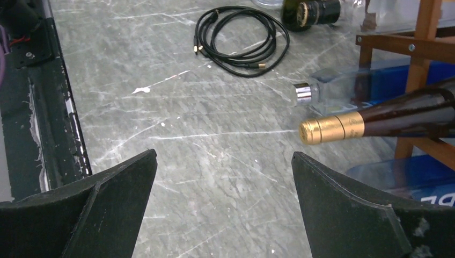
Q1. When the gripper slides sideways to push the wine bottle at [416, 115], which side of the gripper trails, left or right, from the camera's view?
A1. left

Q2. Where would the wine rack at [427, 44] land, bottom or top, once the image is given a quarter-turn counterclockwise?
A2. top

